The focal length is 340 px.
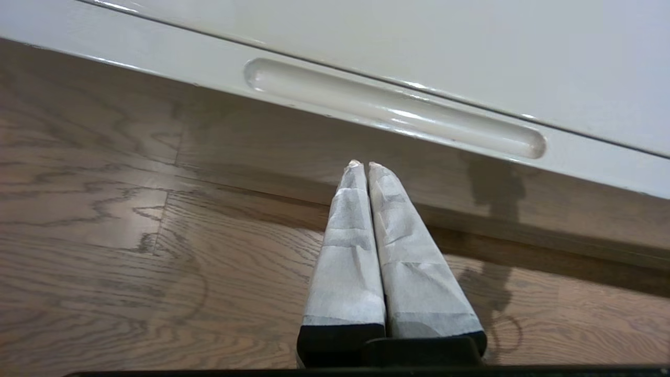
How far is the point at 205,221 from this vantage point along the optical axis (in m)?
0.692

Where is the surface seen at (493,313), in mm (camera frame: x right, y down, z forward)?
(367, 282, 785)

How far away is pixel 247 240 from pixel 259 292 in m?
0.111

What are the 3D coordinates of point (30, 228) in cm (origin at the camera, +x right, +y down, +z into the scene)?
(-57.3, 6.8, 63.4)

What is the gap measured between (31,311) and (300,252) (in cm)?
50.3

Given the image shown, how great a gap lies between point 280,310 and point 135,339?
27.8cm

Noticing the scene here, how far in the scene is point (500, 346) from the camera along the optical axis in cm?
78.1

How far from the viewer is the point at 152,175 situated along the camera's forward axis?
26.94 inches

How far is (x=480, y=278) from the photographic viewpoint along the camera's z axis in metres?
0.788

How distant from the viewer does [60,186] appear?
0.651 m

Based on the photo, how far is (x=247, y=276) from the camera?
0.696 meters

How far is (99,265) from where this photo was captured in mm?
649

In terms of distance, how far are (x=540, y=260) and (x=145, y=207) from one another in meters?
0.899

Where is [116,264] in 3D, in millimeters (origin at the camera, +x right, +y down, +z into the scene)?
(-424, 140, 654)

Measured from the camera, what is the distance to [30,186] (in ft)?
2.103

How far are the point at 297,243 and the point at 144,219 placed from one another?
30.6 cm

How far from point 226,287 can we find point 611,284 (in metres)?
0.933

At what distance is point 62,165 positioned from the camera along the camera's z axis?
2.150 ft
